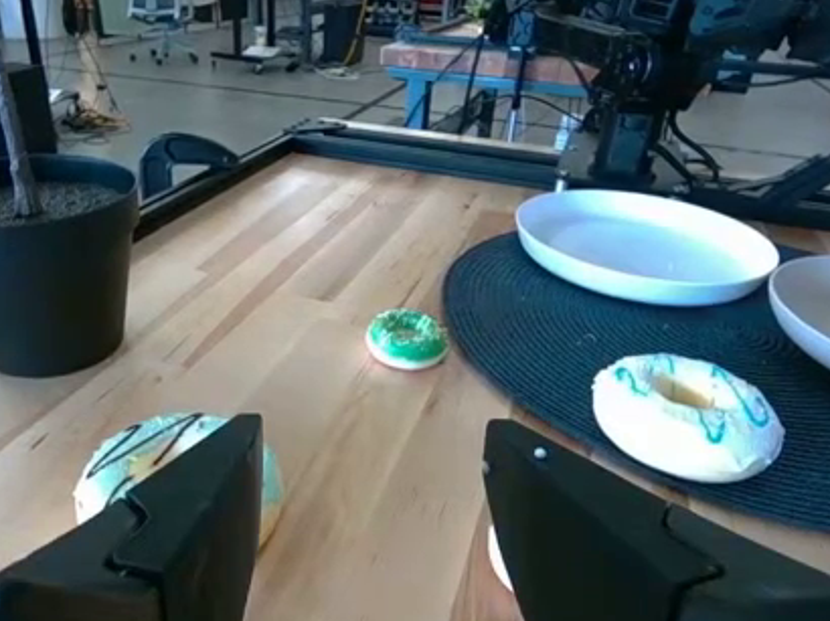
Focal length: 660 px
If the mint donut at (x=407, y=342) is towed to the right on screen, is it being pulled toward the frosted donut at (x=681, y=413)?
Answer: yes
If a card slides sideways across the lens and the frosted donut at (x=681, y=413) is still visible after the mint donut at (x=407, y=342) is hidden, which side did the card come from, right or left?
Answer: left
